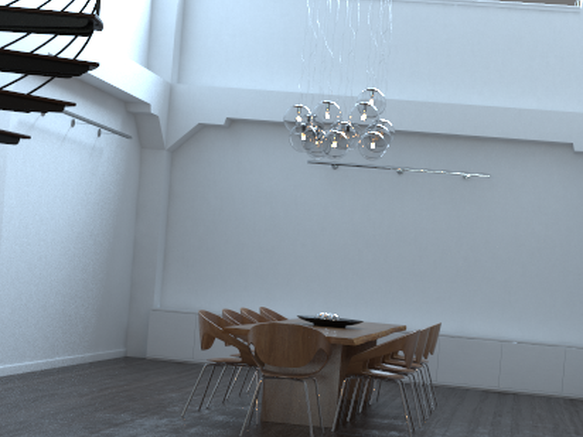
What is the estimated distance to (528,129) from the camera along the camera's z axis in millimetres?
14764

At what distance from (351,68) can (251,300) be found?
3090 mm

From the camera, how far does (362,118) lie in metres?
9.87

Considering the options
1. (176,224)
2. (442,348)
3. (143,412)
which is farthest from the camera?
(176,224)

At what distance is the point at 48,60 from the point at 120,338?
28.5ft

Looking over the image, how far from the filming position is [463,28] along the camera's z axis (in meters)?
15.3

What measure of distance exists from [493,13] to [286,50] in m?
2.55

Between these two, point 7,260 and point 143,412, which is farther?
point 7,260

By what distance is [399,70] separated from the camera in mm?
15387

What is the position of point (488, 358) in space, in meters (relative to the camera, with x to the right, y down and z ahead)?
(2.31, 1.64, 14.53)

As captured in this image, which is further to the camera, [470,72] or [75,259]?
[470,72]

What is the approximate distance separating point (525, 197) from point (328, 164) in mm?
2400

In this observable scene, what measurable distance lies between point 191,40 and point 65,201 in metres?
3.51

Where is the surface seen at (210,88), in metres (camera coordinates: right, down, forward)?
(-0.97, -1.56, 15.49)

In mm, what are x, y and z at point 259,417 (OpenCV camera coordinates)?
(-259, 1608, 10080)

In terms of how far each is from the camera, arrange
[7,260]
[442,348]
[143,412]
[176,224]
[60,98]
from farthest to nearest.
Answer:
[176,224] → [442,348] → [60,98] → [7,260] → [143,412]

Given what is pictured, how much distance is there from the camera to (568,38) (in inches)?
592

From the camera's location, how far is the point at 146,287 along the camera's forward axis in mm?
15502

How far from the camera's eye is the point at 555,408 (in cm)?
1299

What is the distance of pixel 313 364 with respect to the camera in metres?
9.82

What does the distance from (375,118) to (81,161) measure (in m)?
4.69

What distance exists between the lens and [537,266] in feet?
49.0

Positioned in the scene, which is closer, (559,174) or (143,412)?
(143,412)
